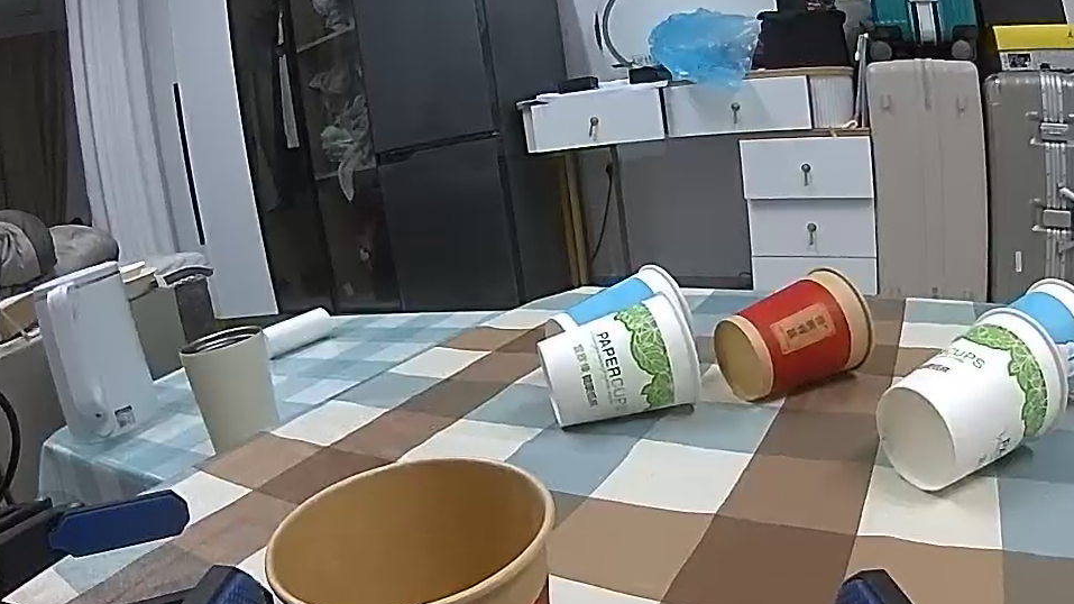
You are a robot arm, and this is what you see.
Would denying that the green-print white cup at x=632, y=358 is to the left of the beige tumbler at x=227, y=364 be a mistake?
no
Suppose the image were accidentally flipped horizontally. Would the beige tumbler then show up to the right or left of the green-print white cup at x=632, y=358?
right
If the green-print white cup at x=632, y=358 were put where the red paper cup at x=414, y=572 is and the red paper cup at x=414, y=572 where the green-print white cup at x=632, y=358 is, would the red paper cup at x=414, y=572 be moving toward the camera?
no
